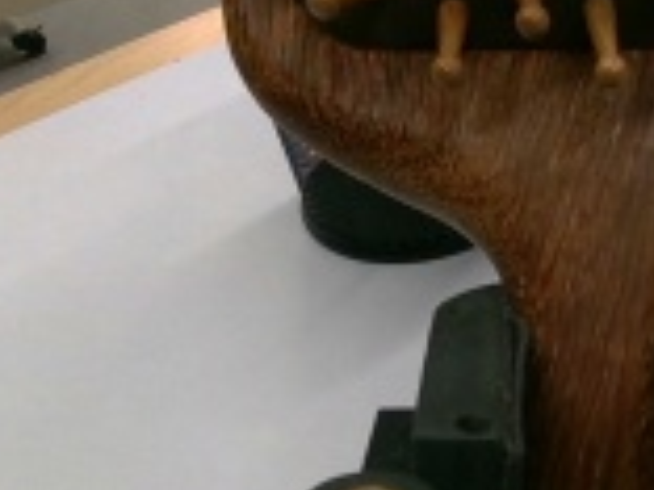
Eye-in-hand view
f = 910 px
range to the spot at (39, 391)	11.2 inches
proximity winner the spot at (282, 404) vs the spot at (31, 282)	The spot at (282, 404)
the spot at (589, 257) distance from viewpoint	3.3 inches
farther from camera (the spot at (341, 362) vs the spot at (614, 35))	The spot at (341, 362)
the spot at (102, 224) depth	13.9 inches
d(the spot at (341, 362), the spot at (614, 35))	7.5 inches
